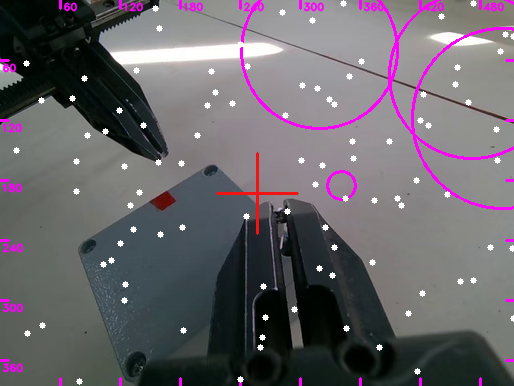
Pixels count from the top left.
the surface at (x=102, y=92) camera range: 15.6 centimetres
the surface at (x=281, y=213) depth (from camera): 10.3 centimetres
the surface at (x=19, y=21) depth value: 14.2 centimetres
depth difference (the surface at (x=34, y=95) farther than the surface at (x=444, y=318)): 2.3 centimetres
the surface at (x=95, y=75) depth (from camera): 15.9 centimetres
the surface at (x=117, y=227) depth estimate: 13.6 centimetres
